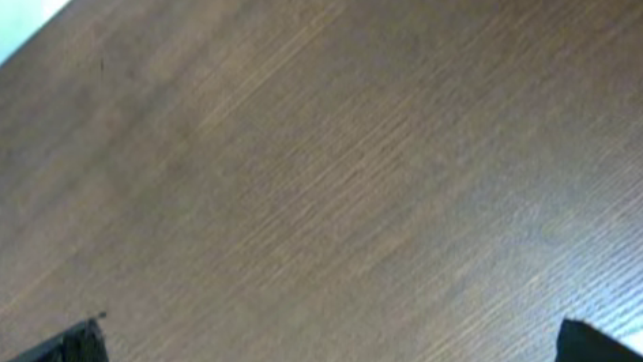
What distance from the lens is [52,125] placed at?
32.1 cm

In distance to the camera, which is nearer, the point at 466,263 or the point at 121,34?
the point at 466,263

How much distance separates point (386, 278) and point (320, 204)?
63mm

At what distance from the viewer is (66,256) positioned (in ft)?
1.026

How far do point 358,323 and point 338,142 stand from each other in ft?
0.386

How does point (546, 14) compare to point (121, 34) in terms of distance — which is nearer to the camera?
point (546, 14)

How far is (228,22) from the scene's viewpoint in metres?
0.307

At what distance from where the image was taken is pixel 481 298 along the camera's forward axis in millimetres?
273

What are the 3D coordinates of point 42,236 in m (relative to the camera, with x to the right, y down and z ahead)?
(-0.201, 0.040, 0.316)

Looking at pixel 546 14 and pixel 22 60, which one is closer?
pixel 546 14

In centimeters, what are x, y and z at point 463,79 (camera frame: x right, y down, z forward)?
(9.1, -6.5, 28.3)

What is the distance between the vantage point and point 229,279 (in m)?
0.296

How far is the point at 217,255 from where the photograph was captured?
298 mm

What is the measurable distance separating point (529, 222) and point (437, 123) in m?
0.083

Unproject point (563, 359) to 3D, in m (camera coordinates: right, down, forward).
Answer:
(0.051, 0.037, 0.092)

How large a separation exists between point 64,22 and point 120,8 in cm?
4.5

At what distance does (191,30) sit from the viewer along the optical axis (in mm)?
311

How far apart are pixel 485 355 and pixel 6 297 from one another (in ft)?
1.098

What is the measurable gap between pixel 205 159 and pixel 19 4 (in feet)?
0.559

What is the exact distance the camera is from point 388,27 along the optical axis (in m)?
0.292

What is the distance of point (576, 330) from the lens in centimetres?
8.7
